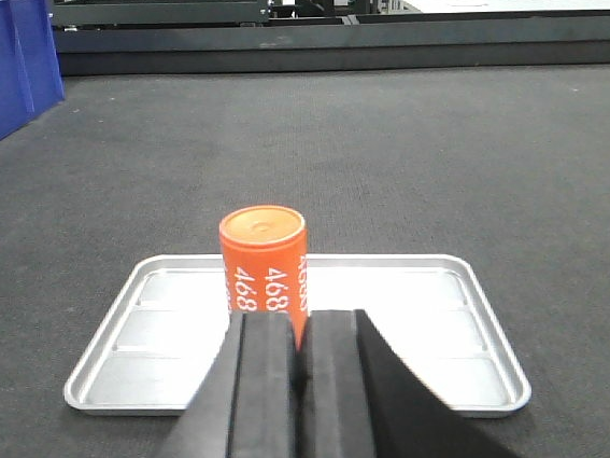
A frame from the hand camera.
> Does the orange capacitor near (264, 260) lie beyond 20 inches of the camera? Answer yes or no.
no
> Where along the depth axis is the shallow metal tray near (406, 321), counting from the camera? A rough figure will do.
13 inches
> Which one is farther, camera-wise: point (230, 368) or point (38, 428)?
point (38, 428)
